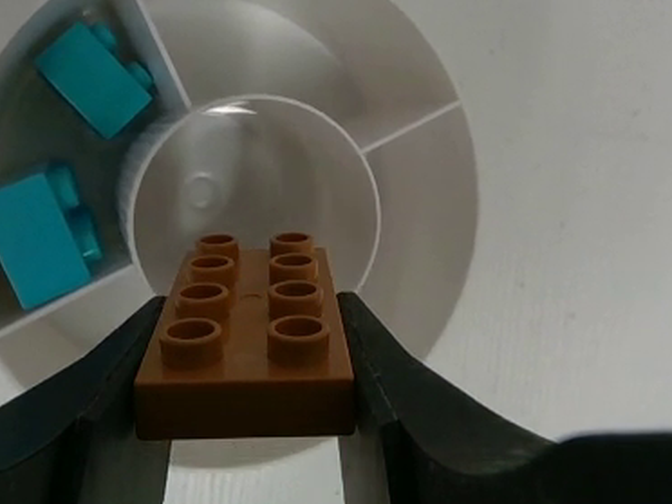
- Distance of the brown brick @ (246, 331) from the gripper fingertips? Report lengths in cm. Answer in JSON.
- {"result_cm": 2.6}
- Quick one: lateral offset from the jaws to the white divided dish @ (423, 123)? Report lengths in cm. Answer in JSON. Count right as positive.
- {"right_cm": 4.9}
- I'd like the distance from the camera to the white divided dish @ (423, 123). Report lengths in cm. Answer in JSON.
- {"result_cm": 21.8}
